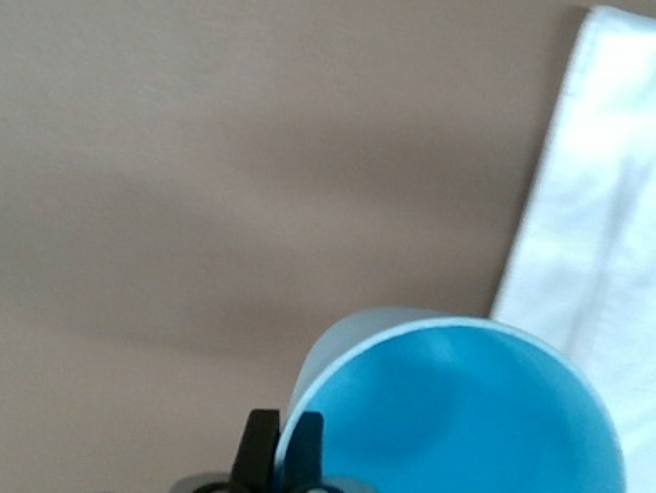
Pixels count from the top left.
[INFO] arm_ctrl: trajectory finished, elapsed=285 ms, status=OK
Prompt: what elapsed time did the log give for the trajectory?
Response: The log gave an elapsed time of 285 ms.

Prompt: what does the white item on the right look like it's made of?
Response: Fabric, like a folded cloth

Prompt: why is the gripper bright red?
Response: It isn't, the gripper is black

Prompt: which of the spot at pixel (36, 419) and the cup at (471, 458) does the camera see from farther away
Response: The spot at pixel (36, 419).

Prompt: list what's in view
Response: Cup, white cloth, gripper fingers, brownish surface

